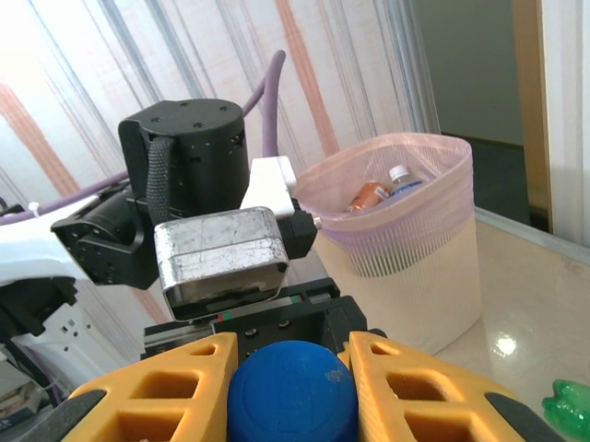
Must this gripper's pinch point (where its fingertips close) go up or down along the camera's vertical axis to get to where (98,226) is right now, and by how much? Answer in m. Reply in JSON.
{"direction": "up", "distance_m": 0.029}

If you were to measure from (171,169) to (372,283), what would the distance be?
38.2 centimetres

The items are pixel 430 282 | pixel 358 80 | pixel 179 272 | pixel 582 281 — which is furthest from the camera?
pixel 358 80

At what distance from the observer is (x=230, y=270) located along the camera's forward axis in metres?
0.120

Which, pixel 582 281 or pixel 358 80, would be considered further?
pixel 358 80

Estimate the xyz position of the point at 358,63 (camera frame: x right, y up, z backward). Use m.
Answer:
(0.143, 0.341, -0.791)

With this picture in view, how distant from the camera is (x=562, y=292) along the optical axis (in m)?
0.597

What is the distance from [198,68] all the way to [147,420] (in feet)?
2.382

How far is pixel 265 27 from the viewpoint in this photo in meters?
0.707

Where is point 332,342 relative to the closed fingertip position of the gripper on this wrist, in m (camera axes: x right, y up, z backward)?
(0.017, -0.020, -0.066)

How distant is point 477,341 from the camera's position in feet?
1.896

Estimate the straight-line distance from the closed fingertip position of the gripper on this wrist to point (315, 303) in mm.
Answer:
84

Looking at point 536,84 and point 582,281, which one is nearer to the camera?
point 582,281

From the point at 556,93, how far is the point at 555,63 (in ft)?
0.176

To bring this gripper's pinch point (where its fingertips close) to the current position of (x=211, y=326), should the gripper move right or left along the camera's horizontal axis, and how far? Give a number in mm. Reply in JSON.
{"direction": "left", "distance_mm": 38}

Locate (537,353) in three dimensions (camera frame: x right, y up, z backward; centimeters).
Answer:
(35.8, -19.7, -52.6)

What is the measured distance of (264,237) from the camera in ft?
0.414

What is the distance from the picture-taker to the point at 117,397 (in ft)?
0.201

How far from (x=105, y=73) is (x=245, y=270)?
670 millimetres

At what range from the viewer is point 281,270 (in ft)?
0.445

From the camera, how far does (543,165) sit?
0.736 meters

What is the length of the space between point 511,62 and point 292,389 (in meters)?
2.773

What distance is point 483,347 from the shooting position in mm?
565

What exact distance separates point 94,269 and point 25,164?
0.532 m

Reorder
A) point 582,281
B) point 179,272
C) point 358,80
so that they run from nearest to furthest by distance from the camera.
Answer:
point 179,272, point 582,281, point 358,80

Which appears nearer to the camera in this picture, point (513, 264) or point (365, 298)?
point (365, 298)

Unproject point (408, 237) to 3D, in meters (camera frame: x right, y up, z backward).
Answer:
(0.150, -0.024, -0.468)
